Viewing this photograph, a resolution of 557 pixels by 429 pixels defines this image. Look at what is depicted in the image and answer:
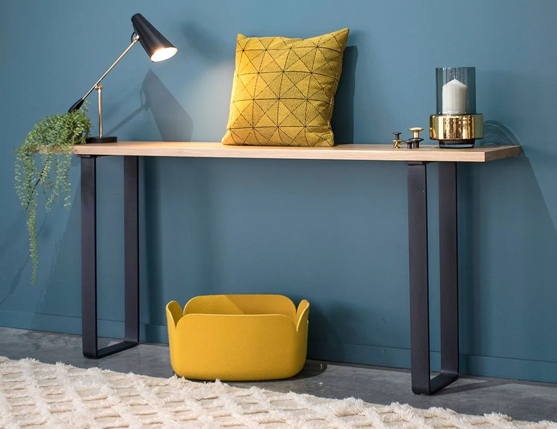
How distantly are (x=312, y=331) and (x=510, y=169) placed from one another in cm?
94

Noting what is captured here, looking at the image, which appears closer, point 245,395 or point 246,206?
point 245,395

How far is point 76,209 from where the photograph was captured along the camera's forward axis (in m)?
3.46

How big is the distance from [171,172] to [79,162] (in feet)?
1.44

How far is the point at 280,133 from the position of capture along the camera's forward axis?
2.80m

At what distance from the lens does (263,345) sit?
2.77 meters

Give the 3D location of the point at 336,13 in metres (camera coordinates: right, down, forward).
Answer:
(0.21, -0.72, 2.91)

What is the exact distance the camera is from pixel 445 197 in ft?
8.97

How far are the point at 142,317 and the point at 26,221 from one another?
69cm

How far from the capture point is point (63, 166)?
326 cm

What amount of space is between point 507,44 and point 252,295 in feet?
4.12

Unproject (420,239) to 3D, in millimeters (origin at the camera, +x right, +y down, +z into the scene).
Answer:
(445, 78, 2574)

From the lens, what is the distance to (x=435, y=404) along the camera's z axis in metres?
2.54

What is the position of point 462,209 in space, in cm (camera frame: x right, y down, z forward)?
(63, -2, 281)

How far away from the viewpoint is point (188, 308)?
2992 mm

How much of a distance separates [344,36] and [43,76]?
137cm

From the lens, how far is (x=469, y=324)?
2.85 meters

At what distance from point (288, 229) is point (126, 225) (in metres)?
0.68

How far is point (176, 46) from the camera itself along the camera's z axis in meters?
3.19

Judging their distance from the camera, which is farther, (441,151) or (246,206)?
(246,206)
